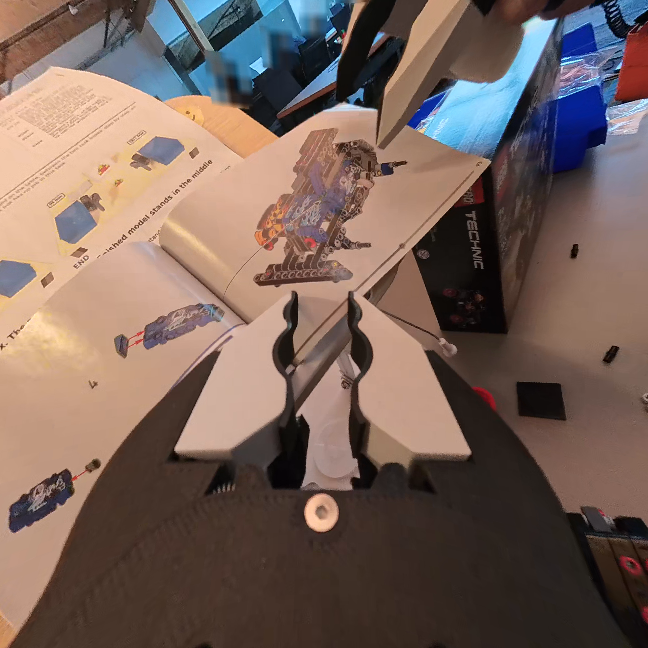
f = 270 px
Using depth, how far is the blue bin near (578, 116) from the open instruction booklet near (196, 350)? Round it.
19 inches
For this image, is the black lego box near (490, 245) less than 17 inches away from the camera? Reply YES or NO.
YES
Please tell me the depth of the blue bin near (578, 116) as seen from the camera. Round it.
13 inches
